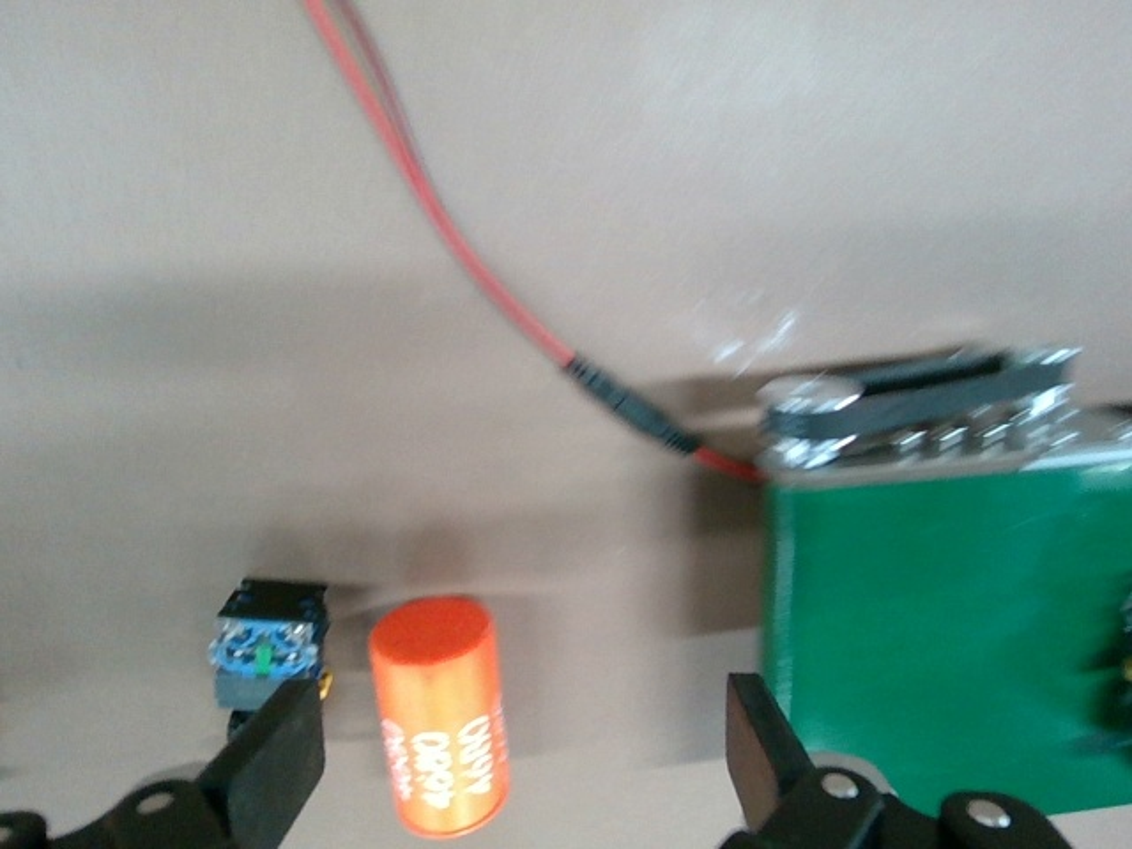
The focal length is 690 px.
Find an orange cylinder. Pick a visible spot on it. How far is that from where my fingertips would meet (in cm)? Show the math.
Where the fingertips would meet: at (528, 691), depth ≈ 16.4 cm
Orange cylinder: at (439, 718), depth ≈ 24.8 cm
Forward = object depth − fingertip depth = 24.8 − 16.4 = 8.4 cm
Right of the fingertips ≈ -3.8 cm
Down from the fingertips ≈ 4.2 cm
Distance = √(forward² + right² + down²) = √(8.4² + (-3.8)² + 4.2²) = 10.1 cm
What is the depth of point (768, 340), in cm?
26.2
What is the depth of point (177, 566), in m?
0.26
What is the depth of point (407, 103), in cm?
22.0
